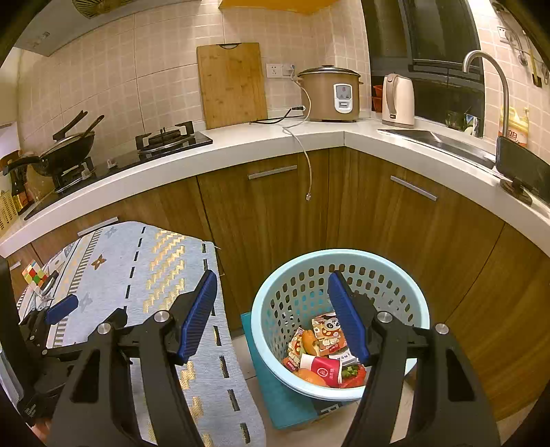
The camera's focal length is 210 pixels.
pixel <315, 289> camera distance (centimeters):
41.2
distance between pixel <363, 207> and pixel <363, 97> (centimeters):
77.6
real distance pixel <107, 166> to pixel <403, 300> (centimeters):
87.4
